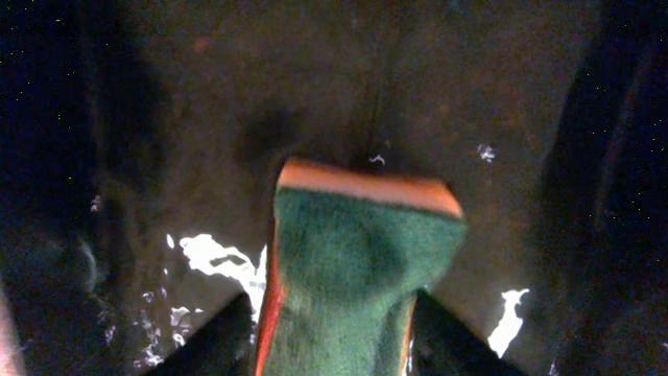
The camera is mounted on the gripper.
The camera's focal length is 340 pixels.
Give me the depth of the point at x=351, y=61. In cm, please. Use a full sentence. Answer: The z-distance from the camera to the point at x=351, y=61 is 11.2 cm.
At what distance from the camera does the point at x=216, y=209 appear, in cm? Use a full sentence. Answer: The point at x=216, y=209 appears at a camera distance of 12.6 cm.
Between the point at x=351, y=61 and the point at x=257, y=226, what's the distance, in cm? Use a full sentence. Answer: As the crow flies, the point at x=351, y=61 to the point at x=257, y=226 is 6.7 cm.
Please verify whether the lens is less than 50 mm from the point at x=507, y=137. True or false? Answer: false
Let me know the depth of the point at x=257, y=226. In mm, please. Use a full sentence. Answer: In this image, the depth of the point at x=257, y=226 is roughly 126 mm.
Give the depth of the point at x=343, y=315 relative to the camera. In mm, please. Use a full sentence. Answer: Looking through the camera, the point at x=343, y=315 is about 100 mm away.
